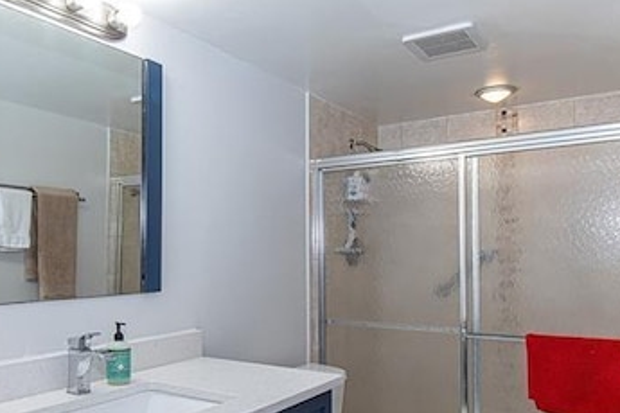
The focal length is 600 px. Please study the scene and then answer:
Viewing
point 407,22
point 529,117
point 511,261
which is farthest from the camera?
point 529,117

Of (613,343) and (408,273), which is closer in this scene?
(613,343)

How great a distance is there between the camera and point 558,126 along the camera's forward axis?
3.49 m

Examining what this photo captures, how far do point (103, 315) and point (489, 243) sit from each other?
1.73 meters

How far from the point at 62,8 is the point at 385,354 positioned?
2.09m

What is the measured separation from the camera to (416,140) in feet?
12.6

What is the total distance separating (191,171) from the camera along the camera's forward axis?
2.18 metres

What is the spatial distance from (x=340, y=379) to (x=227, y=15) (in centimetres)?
128

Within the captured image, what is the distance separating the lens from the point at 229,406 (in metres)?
1.40

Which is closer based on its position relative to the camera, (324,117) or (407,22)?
(407,22)

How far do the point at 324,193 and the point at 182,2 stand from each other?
1.33 metres

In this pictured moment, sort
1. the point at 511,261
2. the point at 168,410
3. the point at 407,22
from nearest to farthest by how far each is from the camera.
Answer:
the point at 168,410 → the point at 407,22 → the point at 511,261

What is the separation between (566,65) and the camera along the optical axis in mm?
2843

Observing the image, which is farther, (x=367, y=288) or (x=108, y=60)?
(x=367, y=288)

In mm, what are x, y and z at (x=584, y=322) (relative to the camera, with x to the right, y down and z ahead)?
(1074, 471, 2585)

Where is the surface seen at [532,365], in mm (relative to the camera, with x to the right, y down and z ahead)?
(879, 647, 2562)

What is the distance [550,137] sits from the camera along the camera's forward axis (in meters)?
2.67

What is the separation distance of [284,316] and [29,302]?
4.56 feet

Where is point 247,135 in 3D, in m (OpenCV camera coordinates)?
(-0.27, -0.29, 2.54)

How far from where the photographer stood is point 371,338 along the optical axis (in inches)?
117

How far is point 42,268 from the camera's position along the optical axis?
5.20ft

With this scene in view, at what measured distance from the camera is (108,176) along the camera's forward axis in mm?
1821

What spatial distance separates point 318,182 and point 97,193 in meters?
1.45
